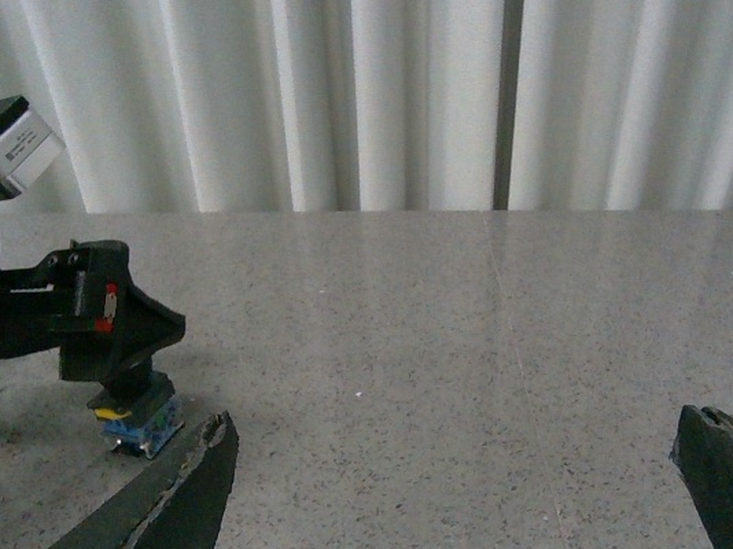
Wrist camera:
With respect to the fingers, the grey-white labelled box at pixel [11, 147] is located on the left.
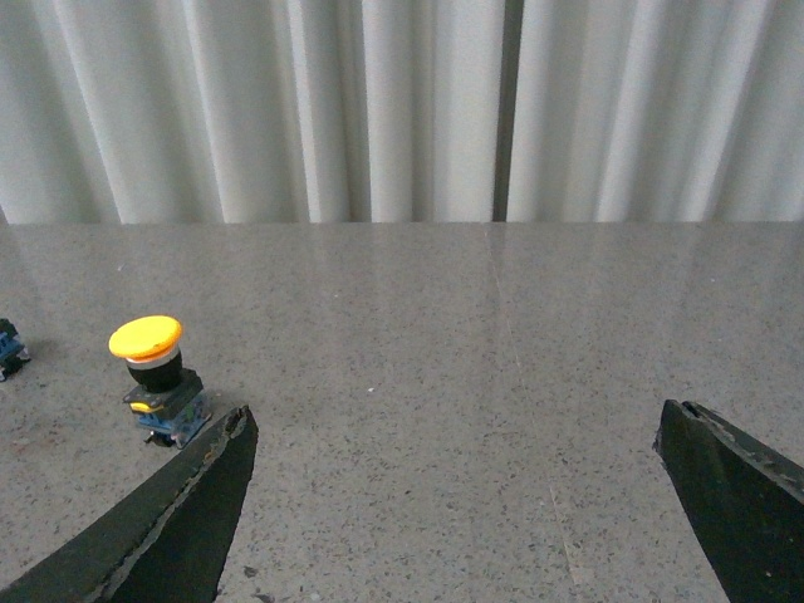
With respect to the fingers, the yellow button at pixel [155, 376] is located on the left.
